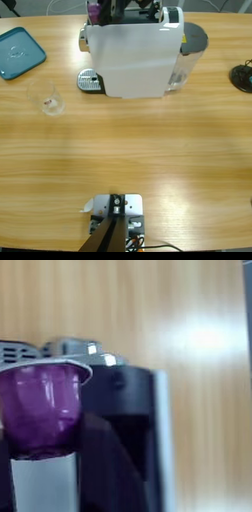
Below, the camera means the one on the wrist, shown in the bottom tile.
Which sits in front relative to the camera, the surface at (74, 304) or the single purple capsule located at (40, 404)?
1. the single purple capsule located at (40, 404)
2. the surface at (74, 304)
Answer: 1
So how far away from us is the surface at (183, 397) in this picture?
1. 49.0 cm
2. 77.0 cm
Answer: 1
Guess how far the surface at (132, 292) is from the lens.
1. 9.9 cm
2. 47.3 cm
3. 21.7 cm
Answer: 2
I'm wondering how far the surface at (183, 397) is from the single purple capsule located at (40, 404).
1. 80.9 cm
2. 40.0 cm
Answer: 2
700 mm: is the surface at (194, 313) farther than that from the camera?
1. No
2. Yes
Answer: 1
